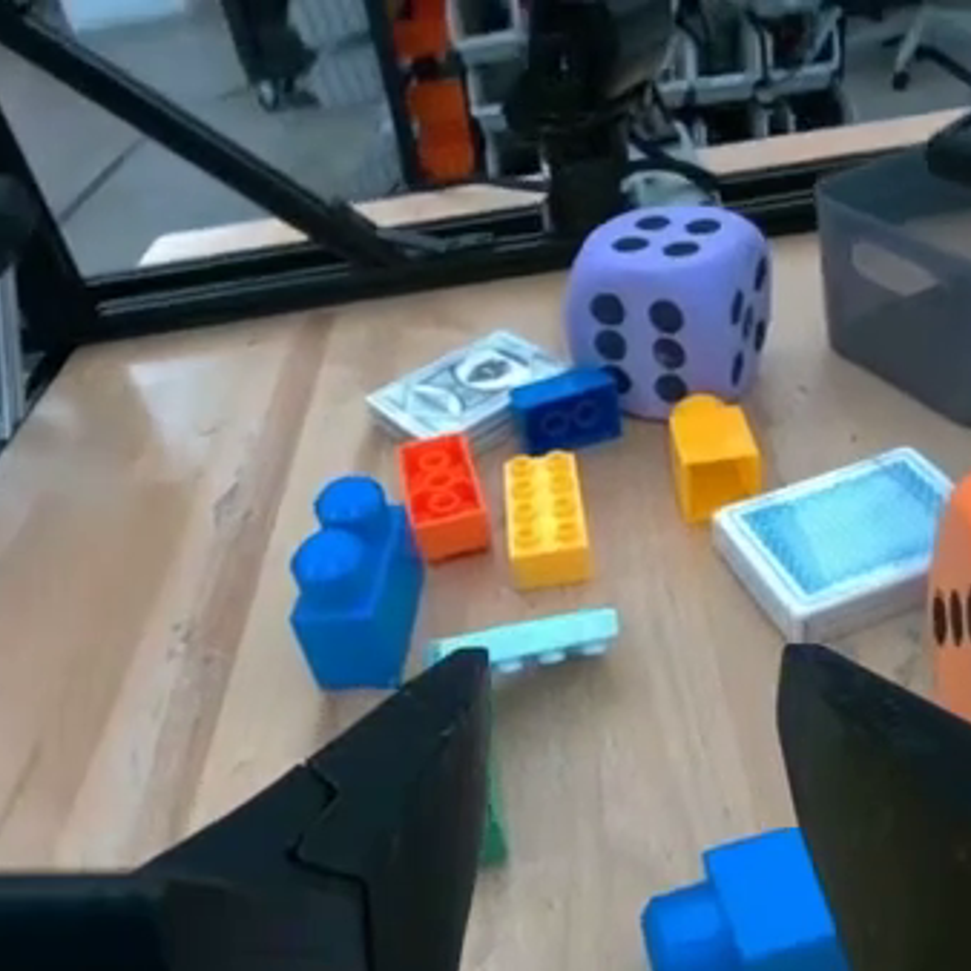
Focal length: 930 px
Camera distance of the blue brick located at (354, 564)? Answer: Approximately 32.5 cm
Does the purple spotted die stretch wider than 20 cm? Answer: No
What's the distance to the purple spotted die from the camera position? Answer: Approximately 41.1 cm
